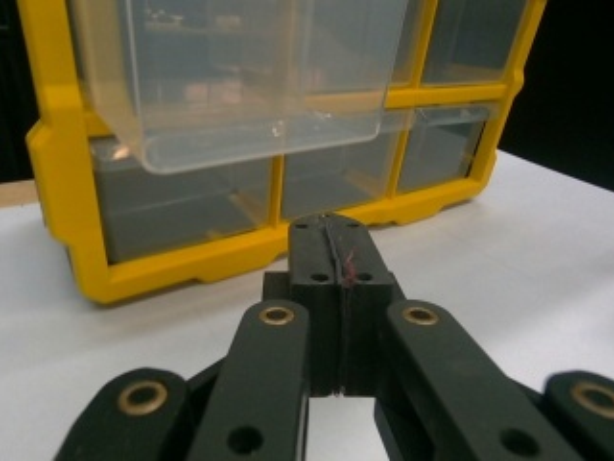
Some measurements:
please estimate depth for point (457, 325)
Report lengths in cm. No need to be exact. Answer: Approximately 7 centimeters
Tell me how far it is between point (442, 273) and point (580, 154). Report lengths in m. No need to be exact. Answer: Approximately 1.24 meters
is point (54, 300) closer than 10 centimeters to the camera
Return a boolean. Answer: False
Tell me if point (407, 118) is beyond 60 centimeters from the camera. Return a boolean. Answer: False
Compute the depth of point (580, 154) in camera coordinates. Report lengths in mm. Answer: Approximately 1307 millimeters
